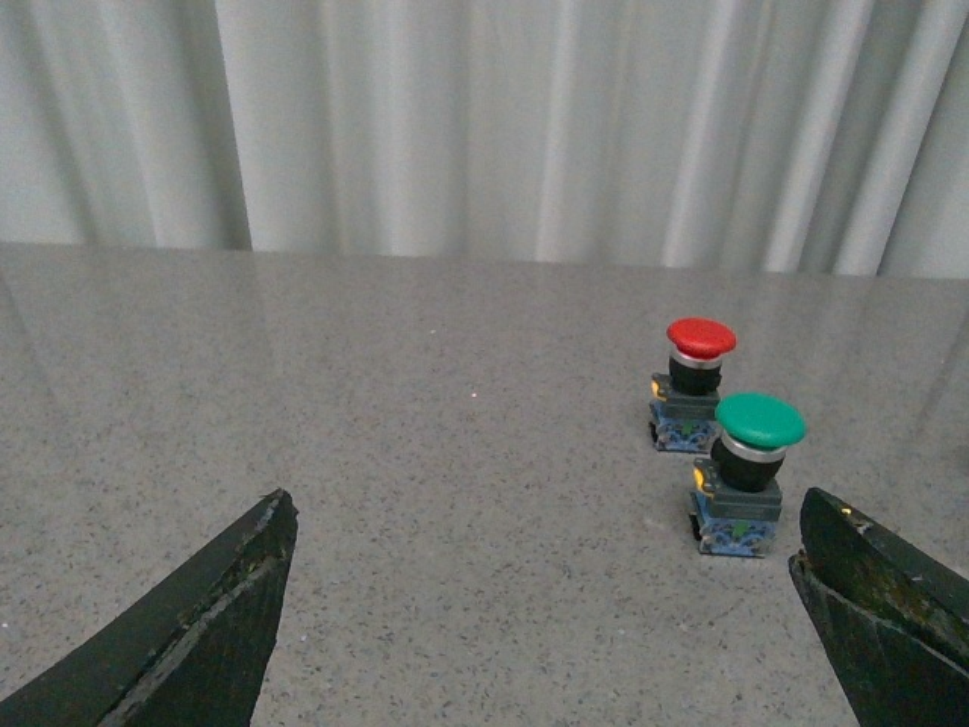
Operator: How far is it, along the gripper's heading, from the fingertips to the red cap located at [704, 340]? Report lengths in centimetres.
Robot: Approximately 22.5 centimetres
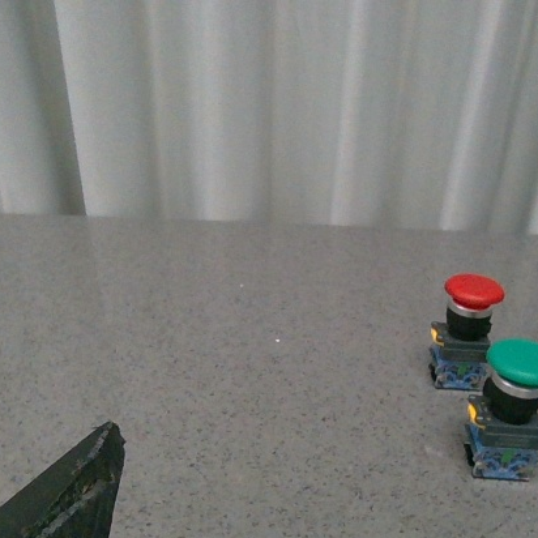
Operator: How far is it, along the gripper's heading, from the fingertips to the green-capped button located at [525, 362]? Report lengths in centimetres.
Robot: Approximately 14.2 centimetres
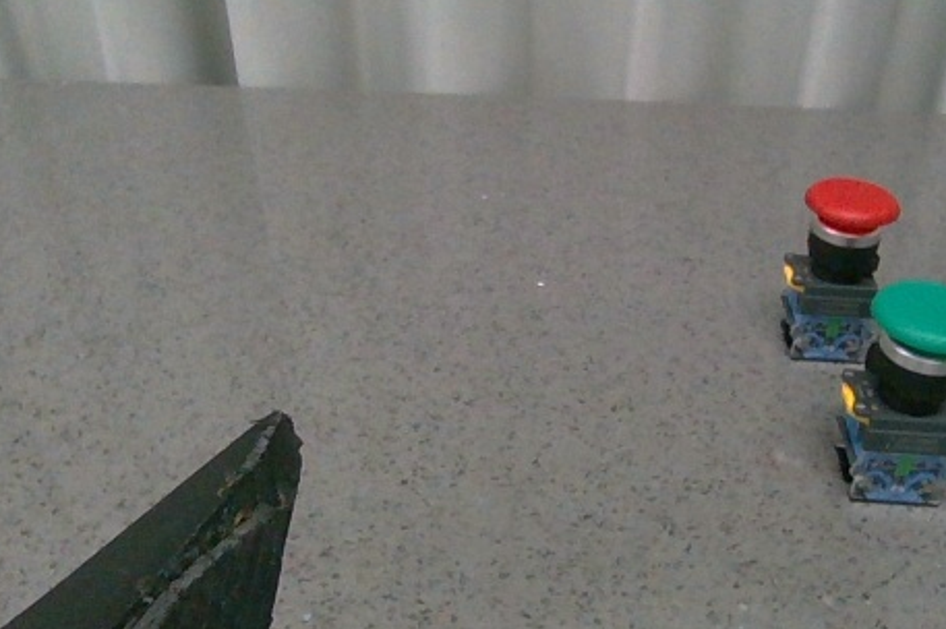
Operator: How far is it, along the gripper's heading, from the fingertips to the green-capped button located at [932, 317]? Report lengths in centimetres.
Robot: Approximately 14.1 centimetres
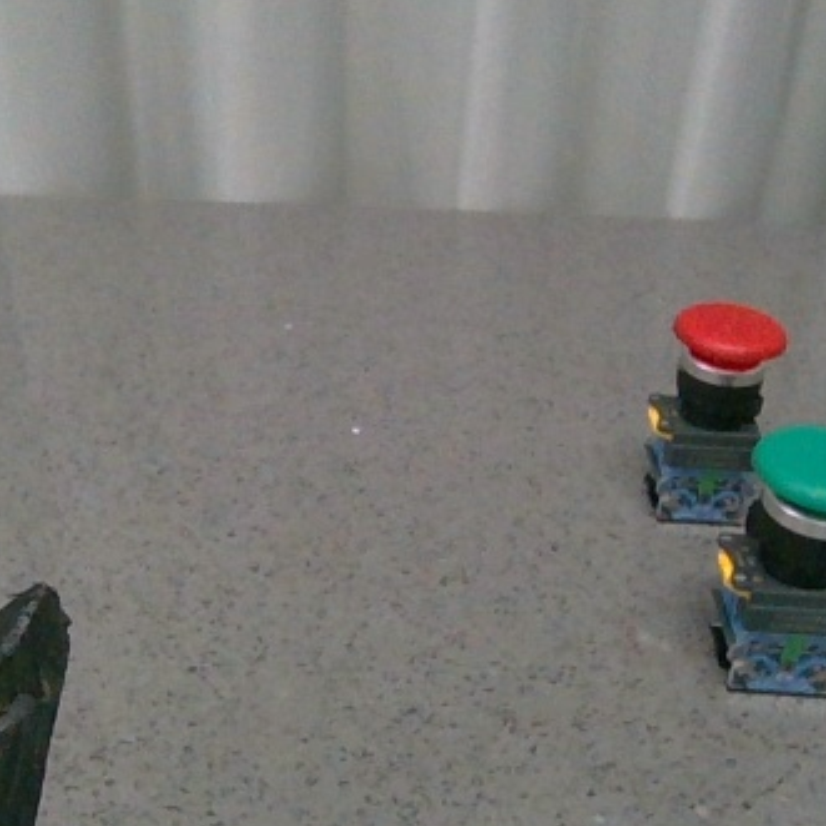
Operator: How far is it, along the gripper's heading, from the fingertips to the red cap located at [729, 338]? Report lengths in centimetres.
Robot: Approximately 22.5 centimetres
